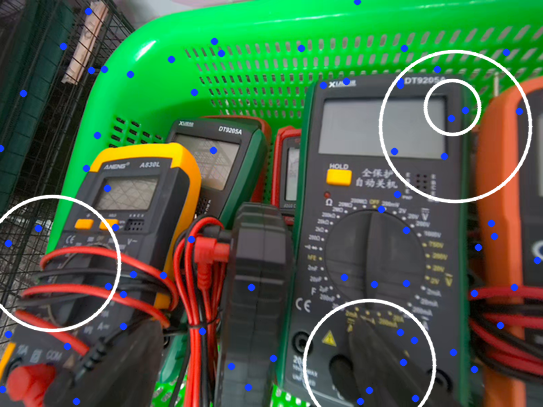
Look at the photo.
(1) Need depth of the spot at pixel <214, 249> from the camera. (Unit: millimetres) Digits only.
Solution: 103
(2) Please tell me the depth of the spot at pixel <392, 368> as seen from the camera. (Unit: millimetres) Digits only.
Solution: 70
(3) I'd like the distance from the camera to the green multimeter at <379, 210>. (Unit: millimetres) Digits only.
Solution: 119
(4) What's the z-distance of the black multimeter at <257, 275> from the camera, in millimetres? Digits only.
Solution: 92
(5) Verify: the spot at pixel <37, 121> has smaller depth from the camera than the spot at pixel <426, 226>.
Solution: no
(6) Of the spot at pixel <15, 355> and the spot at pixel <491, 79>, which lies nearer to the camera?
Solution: spot at pixel <15, 355>
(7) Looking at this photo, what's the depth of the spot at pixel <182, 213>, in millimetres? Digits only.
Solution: 127
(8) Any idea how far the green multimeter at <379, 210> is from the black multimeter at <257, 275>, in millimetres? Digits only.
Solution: 70
